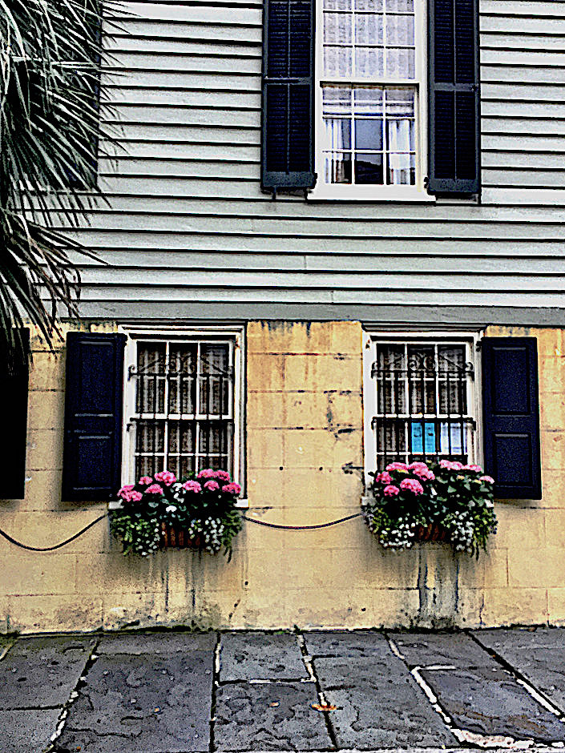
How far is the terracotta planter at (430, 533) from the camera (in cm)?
581.2
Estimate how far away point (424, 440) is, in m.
6.121
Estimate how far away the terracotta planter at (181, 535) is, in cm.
569.9
